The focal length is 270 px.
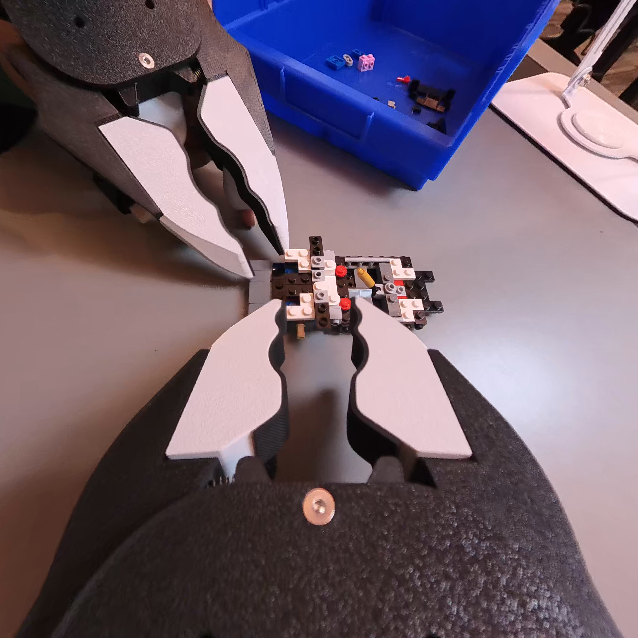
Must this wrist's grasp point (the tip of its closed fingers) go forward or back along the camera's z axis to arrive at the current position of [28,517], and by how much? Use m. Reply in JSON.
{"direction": "back", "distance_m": 0.026}

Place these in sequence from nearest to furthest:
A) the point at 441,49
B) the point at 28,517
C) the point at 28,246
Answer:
the point at 28,517, the point at 28,246, the point at 441,49

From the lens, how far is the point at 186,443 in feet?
0.21

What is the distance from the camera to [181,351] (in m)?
0.15

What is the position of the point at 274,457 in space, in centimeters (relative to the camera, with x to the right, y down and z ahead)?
(-2.3, 7.1, 13.8)

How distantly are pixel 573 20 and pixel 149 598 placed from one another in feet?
6.84

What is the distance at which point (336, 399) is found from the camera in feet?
0.51

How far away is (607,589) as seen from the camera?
0.13 meters

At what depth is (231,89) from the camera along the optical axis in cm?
13.8

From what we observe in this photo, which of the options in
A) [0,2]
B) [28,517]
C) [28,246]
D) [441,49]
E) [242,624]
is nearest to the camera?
[242,624]

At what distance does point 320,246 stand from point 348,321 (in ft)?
0.17

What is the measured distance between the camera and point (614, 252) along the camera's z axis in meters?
0.24

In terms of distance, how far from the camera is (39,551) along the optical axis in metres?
0.11

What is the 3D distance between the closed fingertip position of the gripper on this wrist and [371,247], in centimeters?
8.7

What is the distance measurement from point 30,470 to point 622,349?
36.6 centimetres

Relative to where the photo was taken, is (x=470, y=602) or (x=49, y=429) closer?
(x=470, y=602)

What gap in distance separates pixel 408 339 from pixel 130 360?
5.85 inches

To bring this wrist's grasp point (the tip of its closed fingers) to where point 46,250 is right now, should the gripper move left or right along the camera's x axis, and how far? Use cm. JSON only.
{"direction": "left", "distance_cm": 17.2}

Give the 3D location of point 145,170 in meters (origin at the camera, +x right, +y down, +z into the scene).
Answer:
(-0.081, -0.070, 0.125)

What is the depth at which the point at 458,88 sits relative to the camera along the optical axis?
312 mm

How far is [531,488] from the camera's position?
5.6 centimetres

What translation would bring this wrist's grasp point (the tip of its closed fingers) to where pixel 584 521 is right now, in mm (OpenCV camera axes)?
(145, 118, 1)

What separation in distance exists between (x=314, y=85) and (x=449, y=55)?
27.8cm

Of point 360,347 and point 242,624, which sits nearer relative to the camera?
point 242,624

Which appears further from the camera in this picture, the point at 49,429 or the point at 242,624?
the point at 49,429

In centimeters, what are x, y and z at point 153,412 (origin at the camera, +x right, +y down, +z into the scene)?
(-4.4, 2.5, 7.1)

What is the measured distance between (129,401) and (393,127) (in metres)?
0.24
